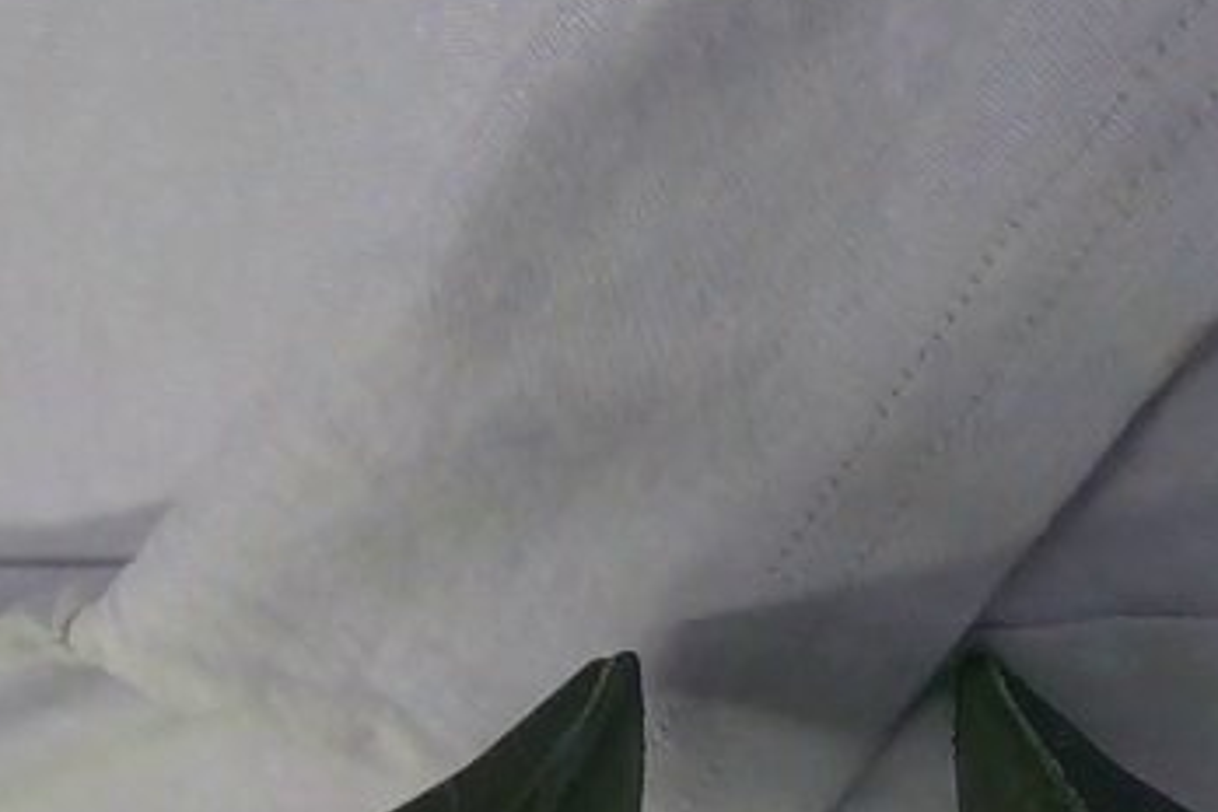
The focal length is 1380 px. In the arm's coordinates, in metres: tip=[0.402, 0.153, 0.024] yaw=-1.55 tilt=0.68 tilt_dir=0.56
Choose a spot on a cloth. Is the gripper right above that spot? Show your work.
Cloth: pixel (1195, 190)
Going straight down, the gripper lands at: (833, 658)
Offset right in the picture ≈ 0.037 m
Offset up in the picture ≈ 0.054 m
Picture right, in the arm's axes = (cos(yaw), sin(yaw)) = (cos(-1.55), sin(-1.55)) = (0.021, -1.000)
Picture up, in the arm's axes = (-sin(yaw), cos(yaw)) = (1.000, 0.021)
Move = offset right × picture right + offset up × picture up = 0.037 × (0.021, -1.000) + 0.054 × (1.000, 0.021) = (0.055, -0.036) m
Target = tip + move = (0.402, 0.153) + (0.055, -0.036) = (0.457, 0.117) m
Distance to move = √(0.055² + (-0.036)²) = 0.066 m
Lined up (within 0.02 m)? 0.066 ≥ 0.02, so no
